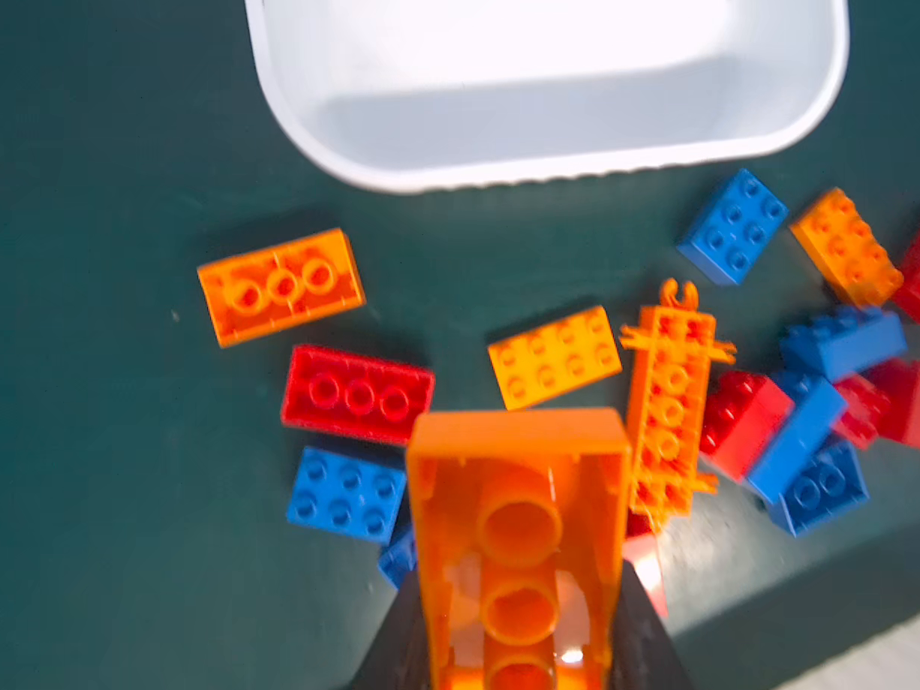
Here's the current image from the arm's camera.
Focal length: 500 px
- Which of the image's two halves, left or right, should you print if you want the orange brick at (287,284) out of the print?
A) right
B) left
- A
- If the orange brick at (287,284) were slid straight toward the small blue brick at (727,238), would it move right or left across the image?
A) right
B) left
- A
